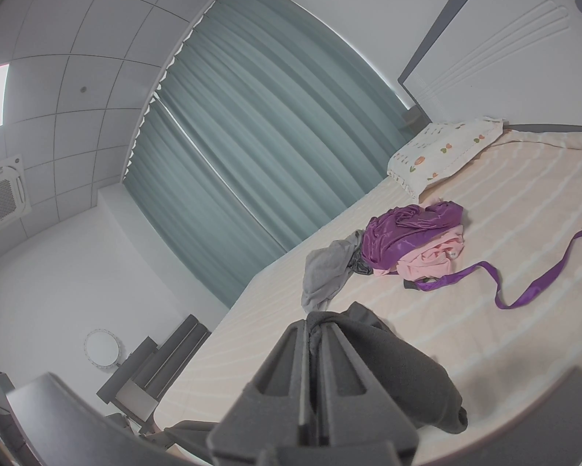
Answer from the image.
ok so point <202, 262> and point <435, 103>, which one is further away from the camera in this shot Point <202, 262>.
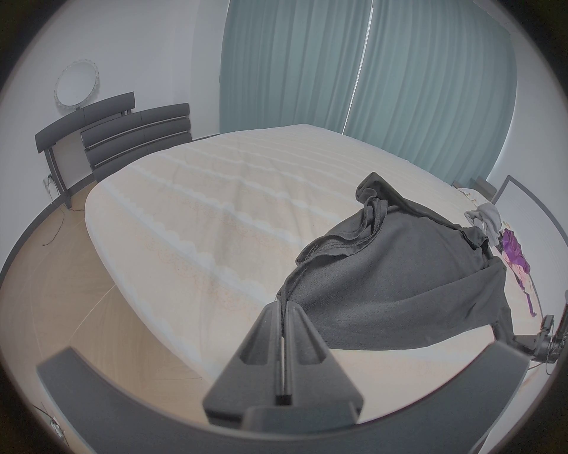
ok so point <288, 142> and point <227, 150>, which one is further away from the camera in this shot Point <288, 142>.
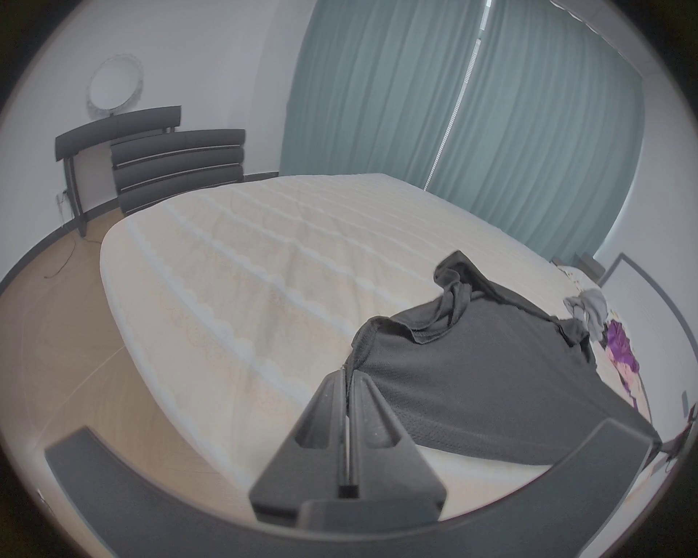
ok so point <512, 222> and point <282, 211>, which one is further away from the camera in this shot Point <512, 222>.
